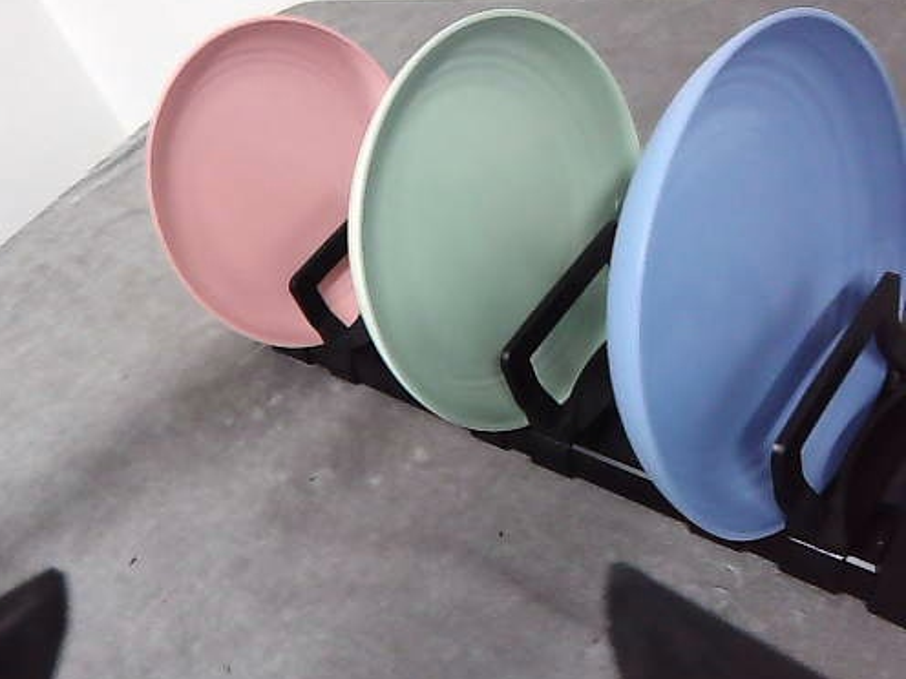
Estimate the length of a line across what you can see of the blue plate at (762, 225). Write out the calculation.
Physical size: about 18.7 cm
Edge pixels: (649, 474), (858, 34)
Apparent size = sqrt((858 - 649)^2 + (474 - 34)^2) = 487 px
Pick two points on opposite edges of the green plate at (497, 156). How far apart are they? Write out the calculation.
Physical size: about 18.6 cm
Edge pixels: (402, 380), (556, 21)
Apparent size = sqrt((556 - 402)^2 + (380 - 21)^2) = 391 px
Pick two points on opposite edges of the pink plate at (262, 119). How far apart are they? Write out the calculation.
Physical size: about 18.6 cm
Edge pixels: (214, 313), (293, 19)
Apparent size = sqrt((293 - 214)^2 + (313 - 19)^2) = 304 px
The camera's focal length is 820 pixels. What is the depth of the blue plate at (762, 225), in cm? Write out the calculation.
Distance from the camera = focal length * physical size / apparent size = 820 * 18.7 / 487 = 31.5 cm
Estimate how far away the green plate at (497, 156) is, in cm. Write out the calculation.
Distance from the camera = focal length * physical size / apparent size = 820 * 18.6 / 391 = 39.0 cm
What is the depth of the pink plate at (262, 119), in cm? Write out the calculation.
Distance from the camera = focal length * physical size / apparent size = 820 * 18.6 / 304 = 50.2 cm
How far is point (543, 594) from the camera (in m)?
0.387
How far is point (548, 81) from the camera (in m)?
0.413
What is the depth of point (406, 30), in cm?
85.7
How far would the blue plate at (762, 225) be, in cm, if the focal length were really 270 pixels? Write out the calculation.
Distance from the camera = focal length * physical size / apparent size = 270 * 18.7 / 487 = 10.4 cm
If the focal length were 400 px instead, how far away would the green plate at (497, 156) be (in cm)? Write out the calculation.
Distance from the camera = focal length * physical size / apparent size = 400 * 18.6 / 391 = 19.0 cm
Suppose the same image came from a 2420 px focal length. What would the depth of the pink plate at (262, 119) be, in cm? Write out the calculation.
Distance from the camera = focal length * physical size / apparent size = 2420 * 18.6 / 304 = 148.1 cm
